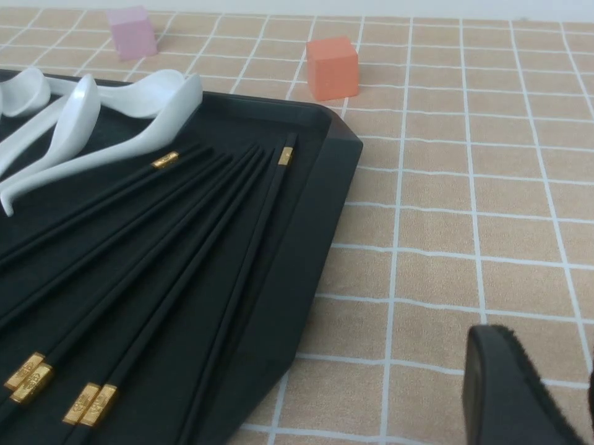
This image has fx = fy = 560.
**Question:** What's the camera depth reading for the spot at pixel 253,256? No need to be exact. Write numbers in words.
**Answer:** three hundred thirty-nine millimetres

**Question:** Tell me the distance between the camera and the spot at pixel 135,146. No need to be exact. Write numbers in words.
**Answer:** four hundred two millimetres

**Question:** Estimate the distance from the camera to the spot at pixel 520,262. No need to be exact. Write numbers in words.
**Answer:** three hundred thirty millimetres

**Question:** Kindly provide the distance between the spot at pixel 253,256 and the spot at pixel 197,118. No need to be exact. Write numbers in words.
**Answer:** one hundred eighty-five millimetres

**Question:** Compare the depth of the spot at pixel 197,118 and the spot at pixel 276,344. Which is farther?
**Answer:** the spot at pixel 197,118

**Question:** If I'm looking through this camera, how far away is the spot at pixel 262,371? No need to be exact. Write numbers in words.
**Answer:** two hundred sixty-seven millimetres

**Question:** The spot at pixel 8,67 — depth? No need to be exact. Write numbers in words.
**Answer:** five hundred ninety-eight millimetres

